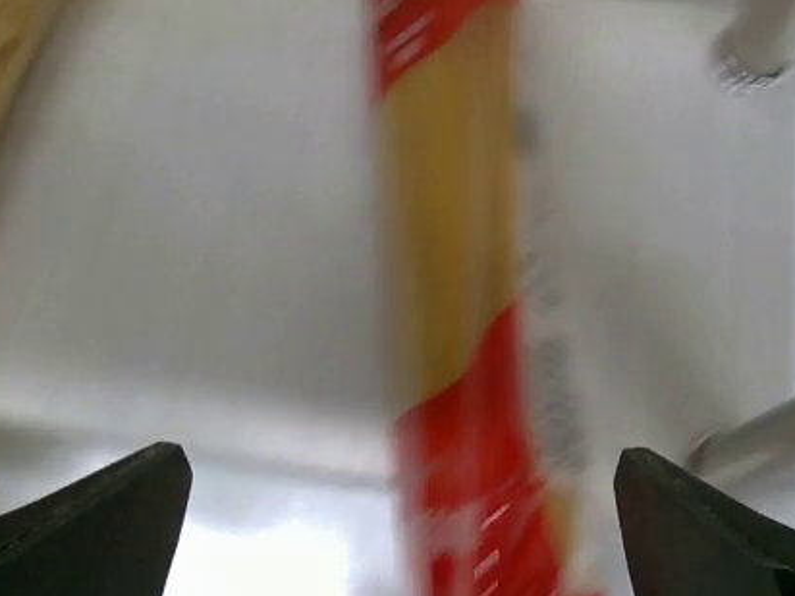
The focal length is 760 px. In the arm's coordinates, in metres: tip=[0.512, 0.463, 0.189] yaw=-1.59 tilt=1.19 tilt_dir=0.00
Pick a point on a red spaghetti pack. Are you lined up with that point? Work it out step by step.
Red spaghetti pack: at (491, 446)
Where the gripper would land, going straight down: (419, 504)
Error right in the image ≈ 0.020 m
Error up in the image ≈ 0.014 m
Image right, in the arm's axes = (cos(yaw), sin(yaw)) = (cos(-1.59), sin(-1.59)) = (-0.019, -1.000)
Image up, in the arm's axes = (-sin(yaw), cos(yaw)) = (1.000, -0.019)
Move = error right * image right + error up * image up = 0.020 * (-0.019, -1.000) + 0.014 * (1.000, -0.019) = (0.014, -0.020) m
Goal = tip + move = (0.512, 0.463) + (0.014, -0.020) = (0.526, 0.443) m
Length of the move = sqrt(0.014^2 + (-0.020)^2) = 0.024 m
Lined up (within 0.02 m)? 0.024 >= 0.02, so no
